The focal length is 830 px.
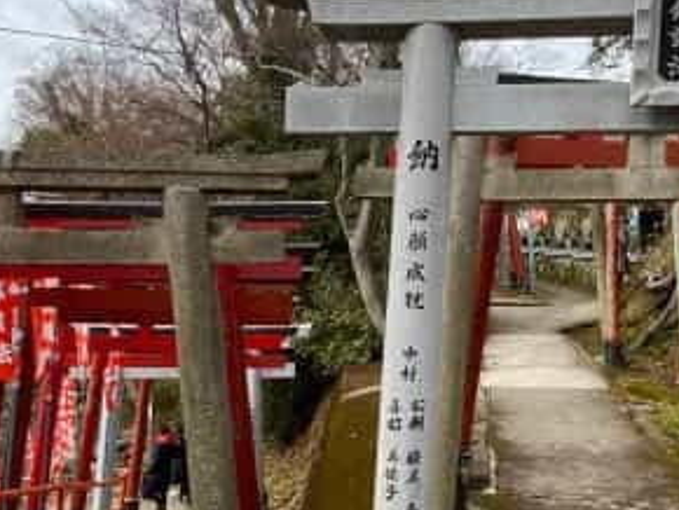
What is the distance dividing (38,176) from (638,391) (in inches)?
379

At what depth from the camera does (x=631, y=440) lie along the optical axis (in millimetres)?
9456

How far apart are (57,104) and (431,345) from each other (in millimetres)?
19957

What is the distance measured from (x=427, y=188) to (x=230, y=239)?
170 centimetres

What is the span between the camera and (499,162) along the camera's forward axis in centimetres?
623

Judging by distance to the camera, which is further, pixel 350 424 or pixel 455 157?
pixel 350 424

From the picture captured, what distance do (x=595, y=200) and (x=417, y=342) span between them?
2.50 m

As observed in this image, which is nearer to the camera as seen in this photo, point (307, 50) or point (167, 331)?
point (167, 331)

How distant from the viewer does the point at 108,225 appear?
684 centimetres

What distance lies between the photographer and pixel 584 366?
47.3ft

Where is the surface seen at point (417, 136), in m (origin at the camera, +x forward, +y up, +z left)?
(4.10, 0.58, -0.40)

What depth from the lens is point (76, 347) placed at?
11.4 meters

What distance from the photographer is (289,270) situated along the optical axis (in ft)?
24.9

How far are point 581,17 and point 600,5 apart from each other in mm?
102

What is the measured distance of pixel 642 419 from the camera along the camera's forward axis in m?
10.3

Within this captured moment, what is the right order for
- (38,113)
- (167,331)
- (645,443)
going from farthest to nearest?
(38,113), (167,331), (645,443)

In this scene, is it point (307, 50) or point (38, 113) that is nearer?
point (307, 50)

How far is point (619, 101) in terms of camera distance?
3.94 metres

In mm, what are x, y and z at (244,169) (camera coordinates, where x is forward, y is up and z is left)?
(5282, 533, 579)

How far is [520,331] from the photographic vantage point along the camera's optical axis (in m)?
19.1

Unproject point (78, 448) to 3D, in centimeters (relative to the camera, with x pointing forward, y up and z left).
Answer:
(1331, -302, 403)

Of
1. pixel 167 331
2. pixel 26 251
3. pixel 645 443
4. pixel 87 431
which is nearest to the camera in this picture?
pixel 26 251

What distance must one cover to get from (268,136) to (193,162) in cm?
1048
